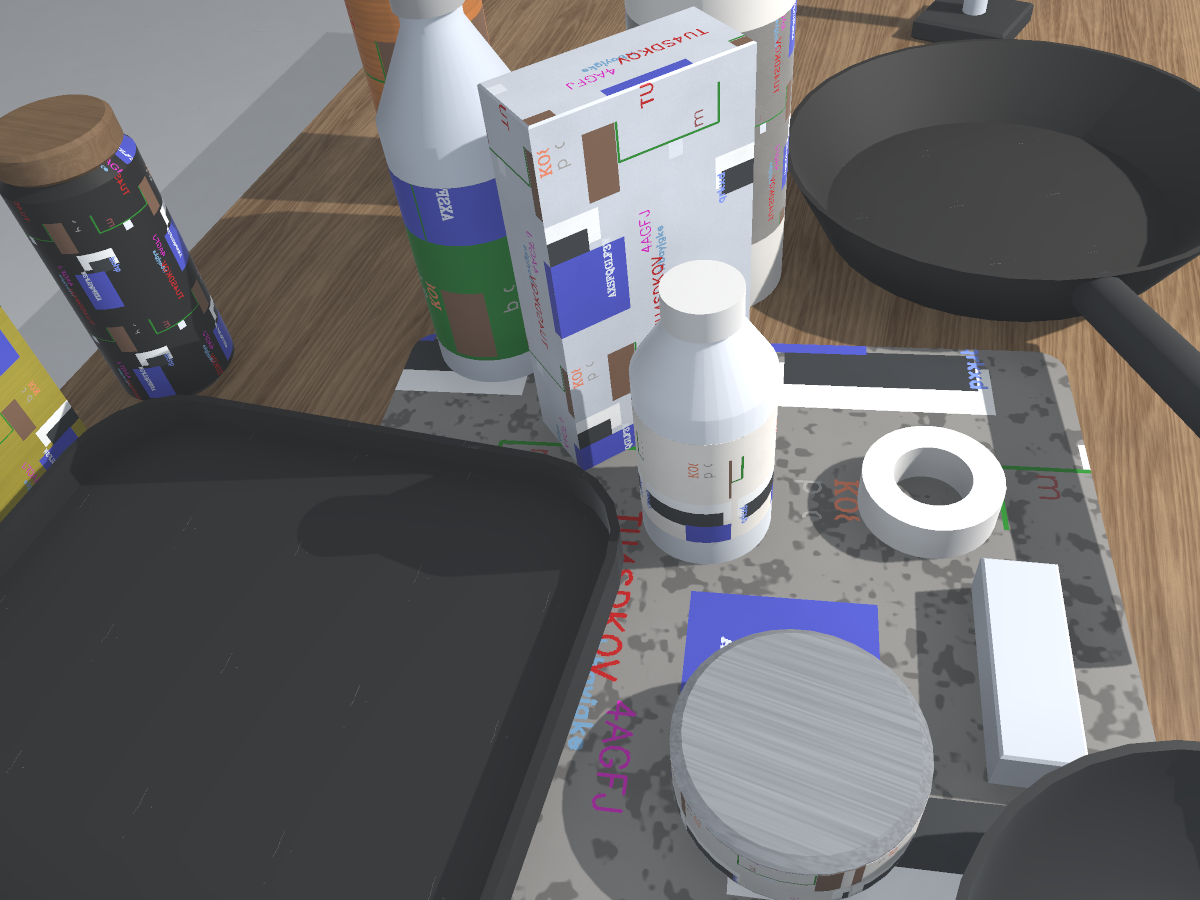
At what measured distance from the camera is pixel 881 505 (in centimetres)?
39.3

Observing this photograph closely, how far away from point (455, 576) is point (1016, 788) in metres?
0.23

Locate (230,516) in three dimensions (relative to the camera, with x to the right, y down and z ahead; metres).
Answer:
(-0.170, 0.031, 0.444)

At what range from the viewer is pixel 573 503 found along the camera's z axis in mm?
430

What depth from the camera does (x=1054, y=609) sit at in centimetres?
35.1

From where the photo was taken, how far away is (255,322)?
21.50 inches

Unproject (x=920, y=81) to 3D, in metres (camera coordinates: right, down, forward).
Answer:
(0.200, -0.230, 0.602)

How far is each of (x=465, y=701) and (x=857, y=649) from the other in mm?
148

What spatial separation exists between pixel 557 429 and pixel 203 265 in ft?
0.92

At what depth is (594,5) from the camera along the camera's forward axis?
0.79m

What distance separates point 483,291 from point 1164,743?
320mm

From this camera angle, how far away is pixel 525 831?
32.5cm

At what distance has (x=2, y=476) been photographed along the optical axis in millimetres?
454

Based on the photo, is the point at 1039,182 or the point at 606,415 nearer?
the point at 606,415

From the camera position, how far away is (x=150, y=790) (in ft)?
1.17

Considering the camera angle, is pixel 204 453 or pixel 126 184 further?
pixel 204 453

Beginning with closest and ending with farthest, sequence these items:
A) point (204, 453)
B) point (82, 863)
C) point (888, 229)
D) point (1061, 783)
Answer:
1. point (1061, 783)
2. point (82, 863)
3. point (204, 453)
4. point (888, 229)

